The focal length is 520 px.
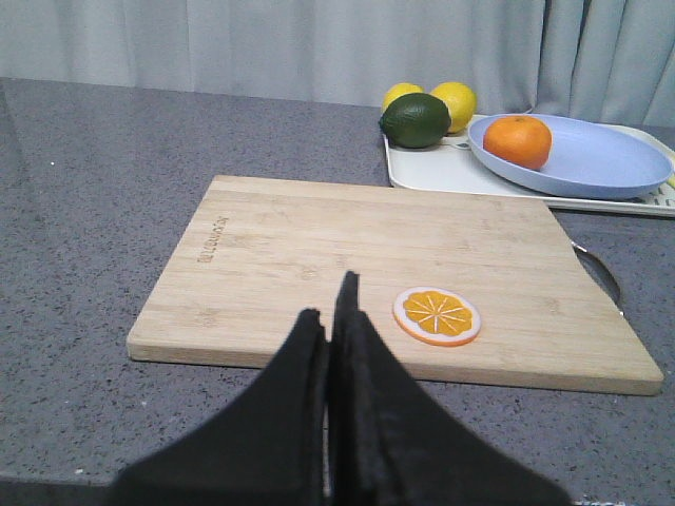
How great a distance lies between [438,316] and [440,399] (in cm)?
5.6

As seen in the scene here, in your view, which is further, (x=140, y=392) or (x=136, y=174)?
(x=136, y=174)

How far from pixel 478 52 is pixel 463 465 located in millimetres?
784

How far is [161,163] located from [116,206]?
0.327 ft

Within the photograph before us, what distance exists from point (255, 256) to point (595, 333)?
0.244m

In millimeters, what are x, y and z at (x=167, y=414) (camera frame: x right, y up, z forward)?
(-94, -102, 287)

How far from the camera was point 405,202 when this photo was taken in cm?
48.9

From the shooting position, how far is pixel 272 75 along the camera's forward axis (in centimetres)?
77.8

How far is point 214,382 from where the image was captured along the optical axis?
308mm

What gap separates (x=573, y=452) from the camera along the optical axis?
0.931 feet

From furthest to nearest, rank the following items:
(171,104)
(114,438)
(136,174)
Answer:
(171,104), (136,174), (114,438)

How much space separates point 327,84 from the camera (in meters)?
0.787

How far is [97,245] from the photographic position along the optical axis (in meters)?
0.423

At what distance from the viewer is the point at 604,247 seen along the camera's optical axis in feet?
1.573

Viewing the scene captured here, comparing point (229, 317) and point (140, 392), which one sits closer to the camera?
point (140, 392)

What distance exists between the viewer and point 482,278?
0.391 meters

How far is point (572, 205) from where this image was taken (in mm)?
528

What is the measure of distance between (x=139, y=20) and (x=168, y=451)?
0.795 metres

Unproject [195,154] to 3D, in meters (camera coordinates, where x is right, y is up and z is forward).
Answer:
(-0.163, 0.086, 0.593)

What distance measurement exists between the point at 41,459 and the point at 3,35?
724 mm

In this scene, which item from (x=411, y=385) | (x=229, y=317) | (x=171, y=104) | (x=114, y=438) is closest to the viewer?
(x=411, y=385)

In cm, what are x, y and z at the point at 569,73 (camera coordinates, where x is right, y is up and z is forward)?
(34.4, 23.3, 77.7)

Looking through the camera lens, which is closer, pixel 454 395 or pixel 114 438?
pixel 114 438
